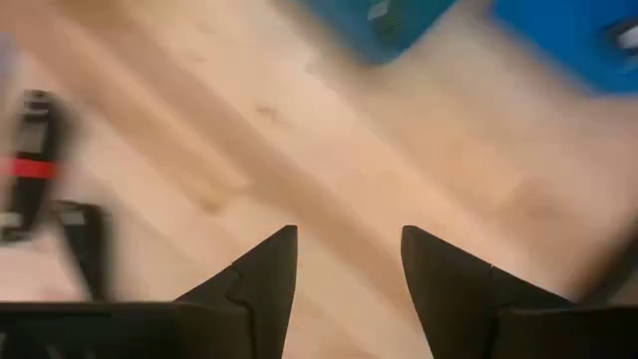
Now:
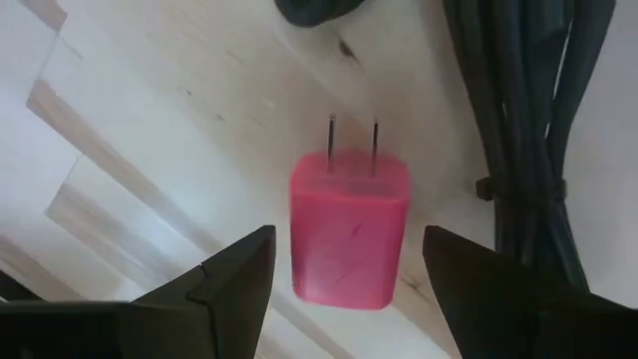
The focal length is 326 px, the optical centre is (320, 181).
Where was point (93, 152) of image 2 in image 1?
out of view
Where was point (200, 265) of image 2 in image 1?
on the gripper
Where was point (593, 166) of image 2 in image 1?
[136, 282]
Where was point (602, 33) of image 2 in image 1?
[96, 245]
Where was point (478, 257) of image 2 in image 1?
on the gripper
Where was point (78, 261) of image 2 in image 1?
out of view
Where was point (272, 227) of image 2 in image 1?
on the gripper
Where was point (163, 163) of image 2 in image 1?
out of view
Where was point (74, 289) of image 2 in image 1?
out of view
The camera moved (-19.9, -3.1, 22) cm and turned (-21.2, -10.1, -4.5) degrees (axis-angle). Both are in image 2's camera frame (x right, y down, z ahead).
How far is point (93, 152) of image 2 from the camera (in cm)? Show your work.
In image 1: out of view, so can't triangulate
Depth ≈ 12.9 cm
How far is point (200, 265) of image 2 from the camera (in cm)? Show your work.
In image 1: it moves with the camera, so can't triangulate
Depth ≈ 7.4 cm
